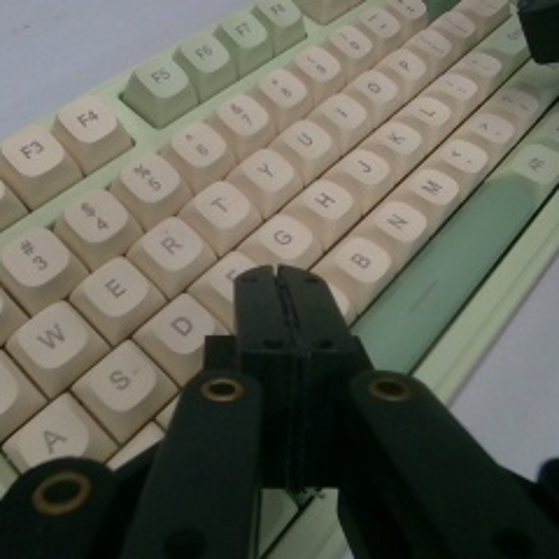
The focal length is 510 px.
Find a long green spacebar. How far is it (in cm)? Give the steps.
Position in the image: (401, 324)
Edges: (422, 252), (471, 292)
Apparent span = sqrt((471 - 422)**2 + (292 - 252)**2) = 63 px
Actual span ~ 1.7 cm
Distance = focal length * actual span / apparent span = 510 * 1.7 / 63 = 13.8 cm
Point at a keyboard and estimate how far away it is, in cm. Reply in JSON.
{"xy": [345, 140], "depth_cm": 16.2}
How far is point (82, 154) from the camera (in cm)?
14.4
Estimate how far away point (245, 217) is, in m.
0.140
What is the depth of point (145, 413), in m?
0.112
